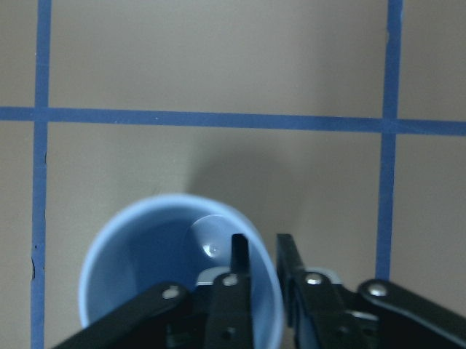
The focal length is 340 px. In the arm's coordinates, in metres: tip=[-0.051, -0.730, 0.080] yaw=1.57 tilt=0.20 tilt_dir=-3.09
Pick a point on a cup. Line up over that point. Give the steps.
Cup: at (170, 236)
Where the gripper would land: (263, 255)
Error right in the image: about -0.055 m
Error up in the image: about 0.000 m
Image right, in the arm's axes = (cos(yaw), sin(yaw)) = (cos(1.57), sin(1.57)) = (0.001, 1.000)
Image up, in the arm's axes = (-sin(yaw), cos(yaw)) = (-1.000, 0.001)
Move = error right * image right + error up * image up = -0.055 * (0.001, 1.000) + 0.000 * (-1.000, 0.001) = (0.000, -0.055) m
Target = tip + move = (-0.051, -0.730) + (0.000, -0.055) = (-0.051, -0.785) m
Length of the move = sqrt(0.000^2 + (-0.055)^2) = 0.055 m
Lined up before the move (within 0.02 m)? 0.055 >= 0.02, so no
